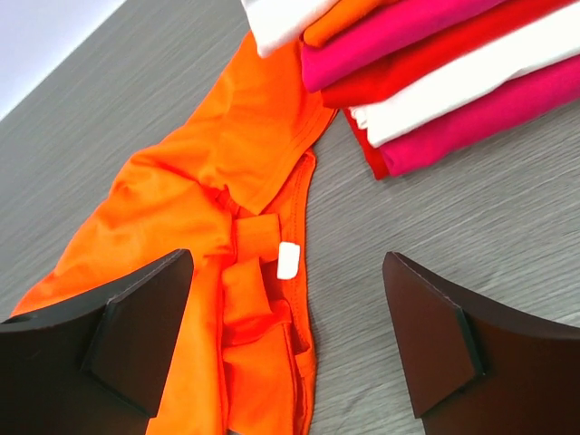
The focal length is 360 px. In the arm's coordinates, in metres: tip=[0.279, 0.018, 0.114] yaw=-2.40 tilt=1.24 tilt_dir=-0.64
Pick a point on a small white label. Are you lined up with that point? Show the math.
Small white label: at (287, 261)
Where the gripper would land if lowered vertically: (361, 287)
Gap right in the image ≈ -0.050 m
Gap up in the image ≈ 0.020 m
Image right, in the arm's axes = (cos(yaw), sin(yaw)) = (cos(-2.40), sin(-2.40)) = (-0.737, -0.675)
Image up, in the arm's axes = (-sin(yaw), cos(yaw)) = (0.675, -0.737)
Move = gap right × image right + gap up × image up = -0.050 × (-0.737, -0.675) + 0.020 × (0.675, -0.737) = (0.050, 0.019) m
Target = tip + move = (0.279, 0.018) + (0.050, 0.019) = (0.329, 0.037) m
Length of the move = √(0.050² + 0.019²) = 0.053 m
Lined up (within 0.02 m)? 0.053 ≥ 0.02, so no
